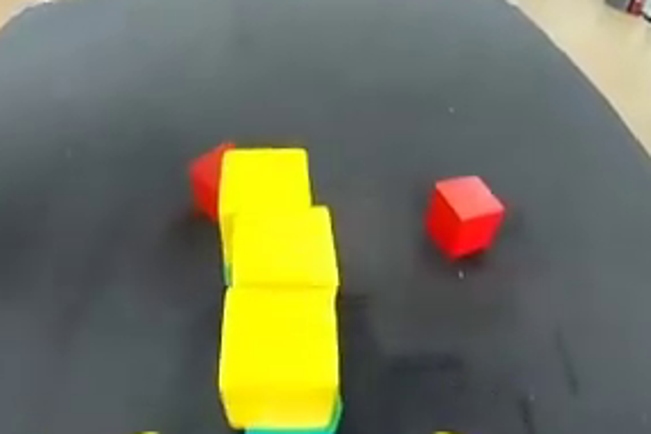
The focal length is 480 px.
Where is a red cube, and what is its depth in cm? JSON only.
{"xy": [464, 215], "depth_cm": 24.2}
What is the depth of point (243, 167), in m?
0.162
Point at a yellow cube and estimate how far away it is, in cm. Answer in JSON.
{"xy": [282, 336], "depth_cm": 12.9}
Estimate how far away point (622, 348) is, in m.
0.227
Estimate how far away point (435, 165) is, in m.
0.310
